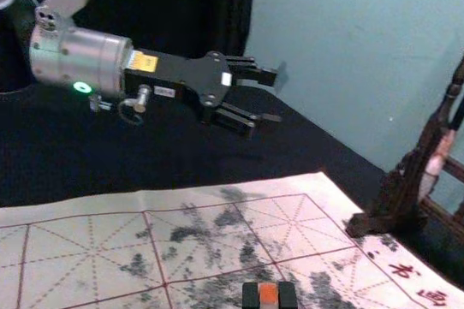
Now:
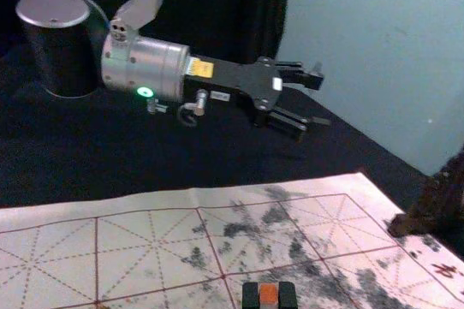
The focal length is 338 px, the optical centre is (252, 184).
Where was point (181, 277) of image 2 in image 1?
[118, 287]
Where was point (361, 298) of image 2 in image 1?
[313, 303]
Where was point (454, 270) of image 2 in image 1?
[411, 270]
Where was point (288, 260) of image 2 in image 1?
[237, 265]
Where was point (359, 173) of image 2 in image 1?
[320, 172]
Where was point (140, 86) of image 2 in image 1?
[76, 81]
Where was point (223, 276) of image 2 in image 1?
[164, 285]
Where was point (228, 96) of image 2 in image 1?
[173, 91]
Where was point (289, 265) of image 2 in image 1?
[239, 270]
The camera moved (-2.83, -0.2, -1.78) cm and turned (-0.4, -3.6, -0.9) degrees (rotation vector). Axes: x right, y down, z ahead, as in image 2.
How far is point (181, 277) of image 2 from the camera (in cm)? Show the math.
Same point in image 1: (118, 287)
Lens distortion: small
Corrected for the turn = (118, 287) rotated by (0.4, 3.6, 0.9) degrees = (141, 280)
Parallax in x = 141 - 181 = -40 px
Pixels from centre = 141 - 252 = -111 px
Depth = (focal length * move right - pixels from centre * move ahead) / parallax = (338 * (-2.83) - (-111) * (-1.78)) / (-40) = (-956.54 - 197.58) / (-40) = -1154.12 / (-40) = 28.9 cm
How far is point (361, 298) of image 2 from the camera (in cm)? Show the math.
Same point in image 1: (313, 303)
Lens distortion: small
Corrected for the turn = (313, 303) rotated by (0.4, 3.6, 0.9) degrees = (333, 303)
Parallax in x = 333 - 361 = -28 px
Pixels from centre = 333 - 252 = 81 px
Depth = (focal length * move right - pixels from centre * move ahead) / parallax = (338 * (-2.83) - 81 * (-1.78)) / (-28) = (-956.54 - (-144.18)) / (-28) = -812.36 / (-28) = 29.0 cm
